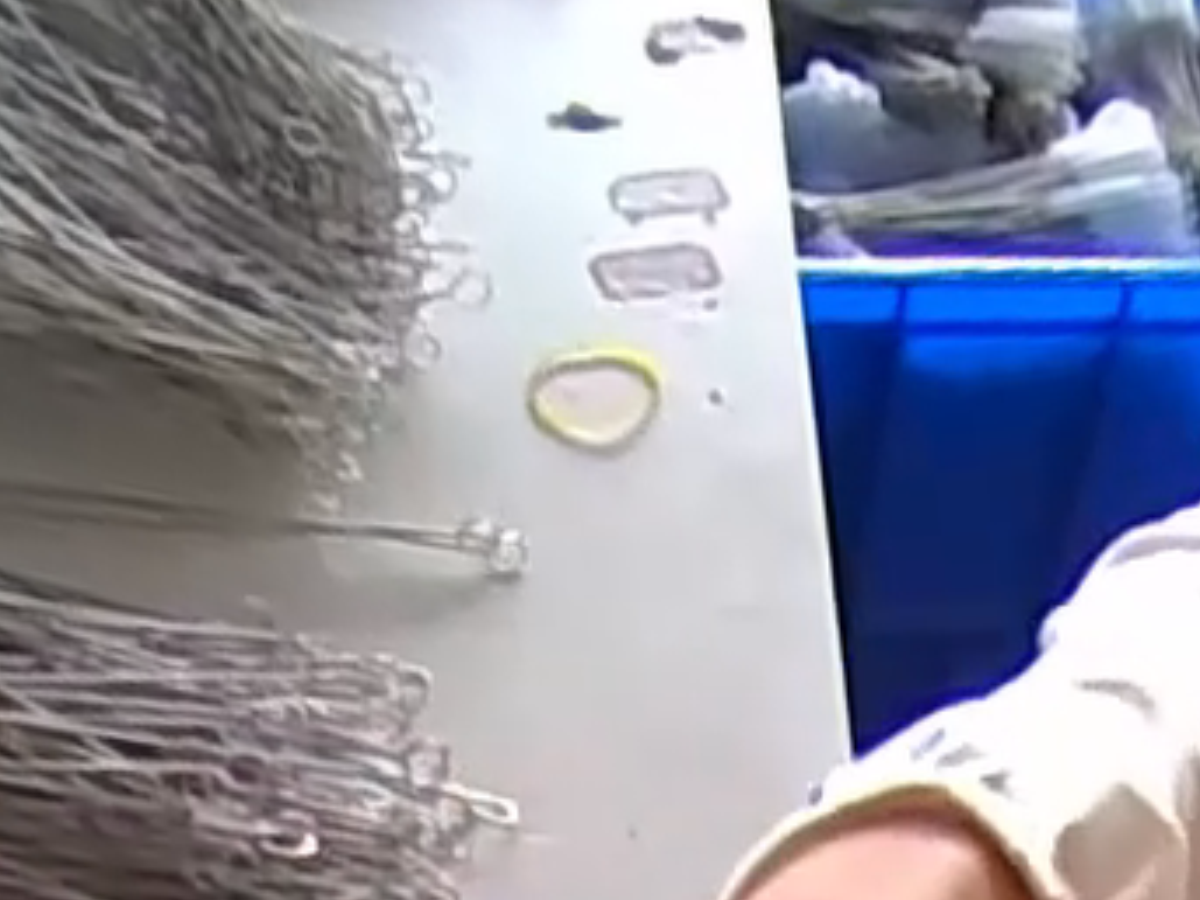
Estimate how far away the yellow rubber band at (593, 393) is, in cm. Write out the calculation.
Edges: (523, 397), (664, 397)
Actual size ≈ 3.8 cm
Size in pixels = 664 - 523 = 141 px
Focal length ≈ 2220 px
Distance from the camera = focal length * actual size / size in pixels = 2220 * 3.8 / 141 = 59.8 cm
